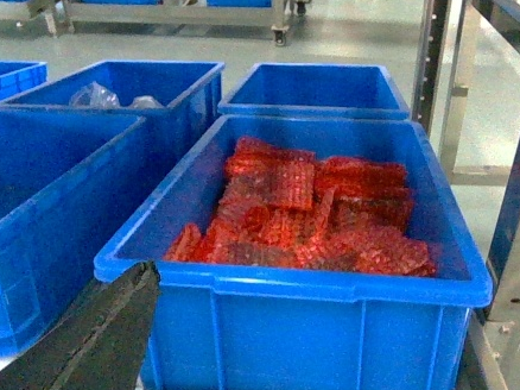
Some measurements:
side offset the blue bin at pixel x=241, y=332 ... left by 70 mm
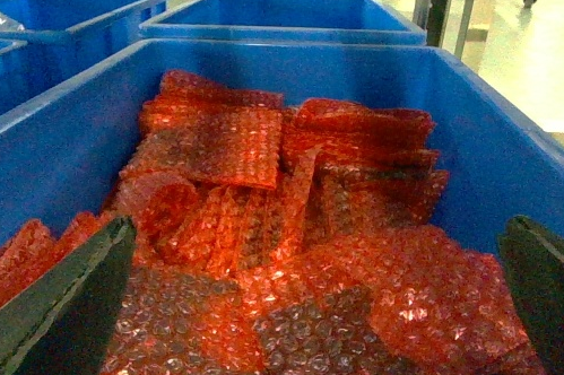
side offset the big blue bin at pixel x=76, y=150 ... left by 170 mm
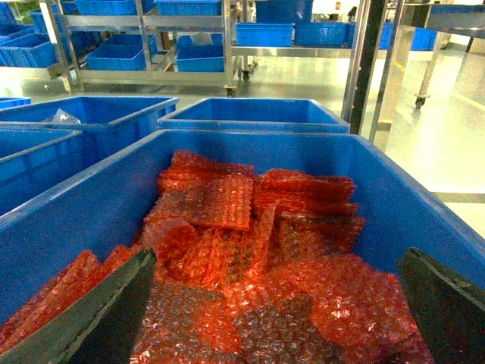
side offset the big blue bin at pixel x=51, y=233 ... left by 181 mm
